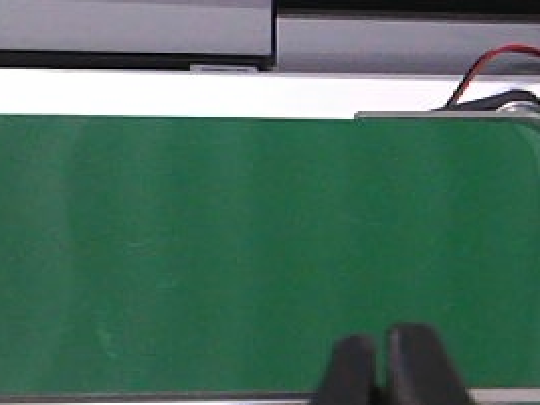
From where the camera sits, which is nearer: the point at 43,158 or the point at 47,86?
the point at 43,158

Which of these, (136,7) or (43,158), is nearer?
(43,158)

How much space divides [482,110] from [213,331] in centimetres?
16.7

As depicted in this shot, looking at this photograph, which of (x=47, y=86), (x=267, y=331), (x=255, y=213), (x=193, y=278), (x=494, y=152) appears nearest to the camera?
(x=267, y=331)

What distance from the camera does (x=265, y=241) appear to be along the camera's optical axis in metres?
0.320

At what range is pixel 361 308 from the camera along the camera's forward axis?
291mm

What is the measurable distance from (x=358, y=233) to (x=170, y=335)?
72mm

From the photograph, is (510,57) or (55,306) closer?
(55,306)

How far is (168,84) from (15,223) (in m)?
0.245

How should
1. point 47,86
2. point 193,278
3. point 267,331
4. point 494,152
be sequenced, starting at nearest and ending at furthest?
point 267,331, point 193,278, point 494,152, point 47,86

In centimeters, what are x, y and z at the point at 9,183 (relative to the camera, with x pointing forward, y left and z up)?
(34.9, 8.7, 0.7)

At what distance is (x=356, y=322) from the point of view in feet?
0.939

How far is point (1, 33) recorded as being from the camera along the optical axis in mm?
578

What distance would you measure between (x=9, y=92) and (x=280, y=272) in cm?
30.1

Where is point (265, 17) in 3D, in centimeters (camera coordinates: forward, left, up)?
(56.8, 0.3, 10.6)

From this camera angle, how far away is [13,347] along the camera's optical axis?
28.1 cm

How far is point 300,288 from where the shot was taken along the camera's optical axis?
0.984 feet

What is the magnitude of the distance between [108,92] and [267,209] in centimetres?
24.7

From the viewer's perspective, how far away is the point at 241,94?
0.553 metres

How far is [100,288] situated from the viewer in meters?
0.301

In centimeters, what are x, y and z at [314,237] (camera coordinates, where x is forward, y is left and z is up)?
(32.1, -1.4, -1.1)

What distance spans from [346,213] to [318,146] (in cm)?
4.4

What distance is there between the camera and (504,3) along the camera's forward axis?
0.561m
